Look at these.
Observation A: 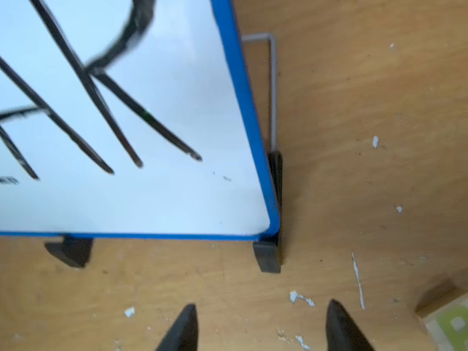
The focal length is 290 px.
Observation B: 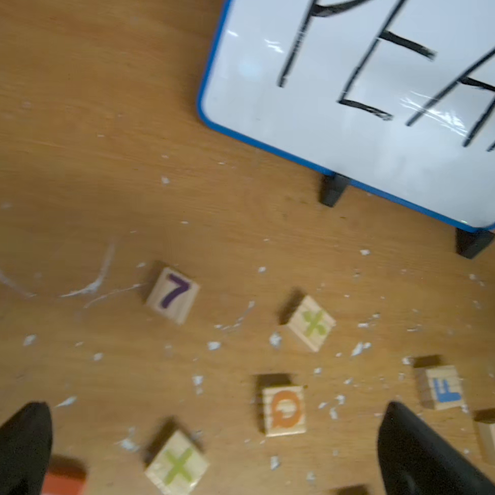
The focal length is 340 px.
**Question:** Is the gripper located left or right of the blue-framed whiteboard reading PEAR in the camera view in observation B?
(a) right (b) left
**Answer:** b

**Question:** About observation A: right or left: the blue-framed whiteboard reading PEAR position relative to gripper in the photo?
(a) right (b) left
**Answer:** b

